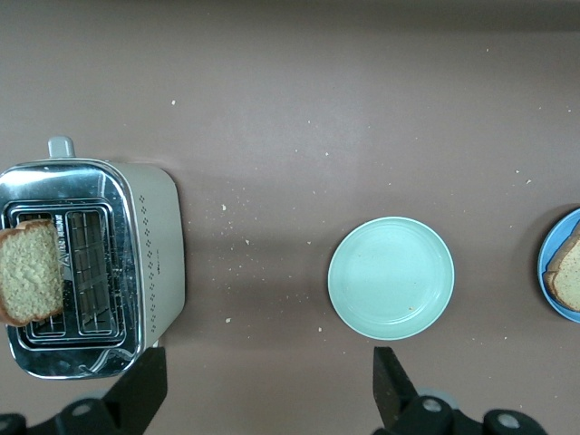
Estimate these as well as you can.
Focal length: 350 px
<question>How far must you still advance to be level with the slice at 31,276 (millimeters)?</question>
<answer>The slice at 31,276: 200 millimeters.</answer>
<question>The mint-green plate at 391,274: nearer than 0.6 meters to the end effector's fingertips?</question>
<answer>yep</answer>
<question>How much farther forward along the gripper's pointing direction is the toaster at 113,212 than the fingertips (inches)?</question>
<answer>About 8.4 inches, forward only.</answer>
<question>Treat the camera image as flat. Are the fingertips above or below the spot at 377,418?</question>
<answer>The fingertips appear above the spot at 377,418 in the camera image.</answer>
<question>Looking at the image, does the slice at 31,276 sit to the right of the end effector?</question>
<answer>nope</answer>
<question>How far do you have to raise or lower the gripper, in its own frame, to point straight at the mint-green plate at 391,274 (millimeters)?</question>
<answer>Shift 58 millimeters down.</answer>
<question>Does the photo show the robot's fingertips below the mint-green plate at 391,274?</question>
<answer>Yep.</answer>
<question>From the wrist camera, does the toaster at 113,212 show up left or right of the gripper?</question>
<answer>Confirmed: left.</answer>
